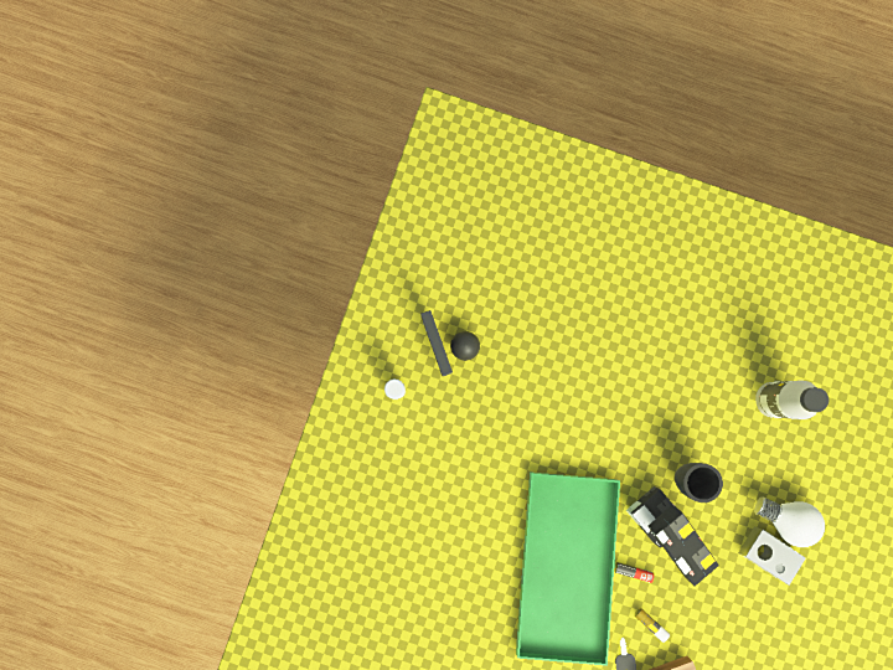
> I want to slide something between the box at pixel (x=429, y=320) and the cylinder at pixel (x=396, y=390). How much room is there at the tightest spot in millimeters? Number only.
51
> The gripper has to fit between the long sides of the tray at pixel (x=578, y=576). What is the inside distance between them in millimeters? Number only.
113
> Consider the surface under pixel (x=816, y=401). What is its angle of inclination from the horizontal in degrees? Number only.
0
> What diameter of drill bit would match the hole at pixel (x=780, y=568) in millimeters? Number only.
13
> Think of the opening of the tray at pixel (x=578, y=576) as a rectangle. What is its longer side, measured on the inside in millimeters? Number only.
234
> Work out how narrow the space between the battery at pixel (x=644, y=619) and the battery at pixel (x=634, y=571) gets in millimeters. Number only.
35
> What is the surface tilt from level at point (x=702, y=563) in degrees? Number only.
31
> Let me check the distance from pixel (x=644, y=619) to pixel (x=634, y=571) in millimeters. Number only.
64
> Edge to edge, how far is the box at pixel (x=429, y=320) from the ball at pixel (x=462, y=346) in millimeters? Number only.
9
